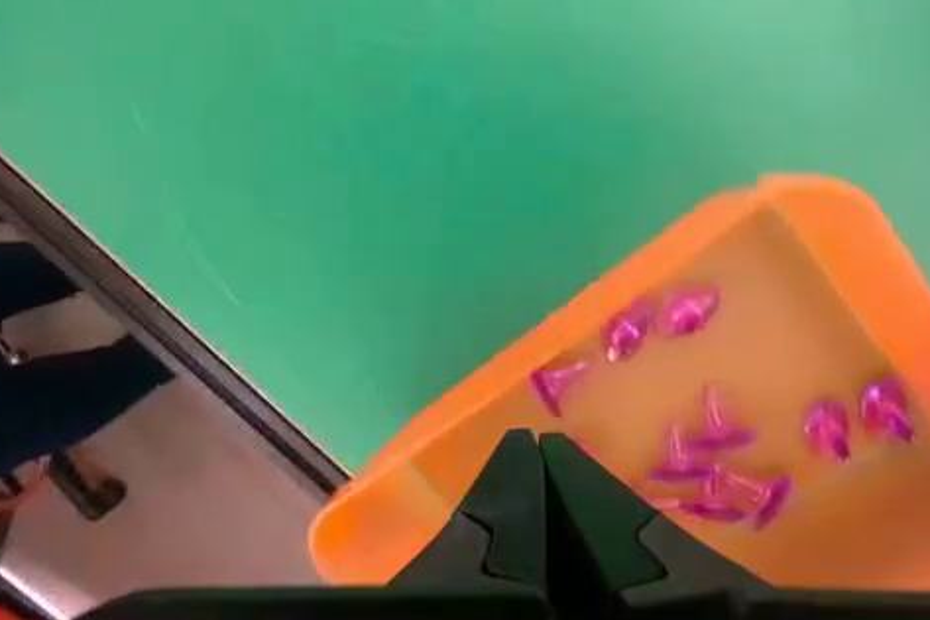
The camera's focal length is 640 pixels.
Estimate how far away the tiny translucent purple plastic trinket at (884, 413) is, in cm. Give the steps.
Physical span ~ 1.9 cm
Opposite edges: (877, 380), (889, 434)
Span in pixels = sqrt((889 - 877)**2 + (434 - 380)**2) = 55 px
Distance = focal length * physical span / span in pixels = 640 * 1.9 / 55 = 22.1 cm
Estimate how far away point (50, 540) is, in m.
1.42
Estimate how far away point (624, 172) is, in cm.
20.6
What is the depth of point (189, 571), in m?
1.37
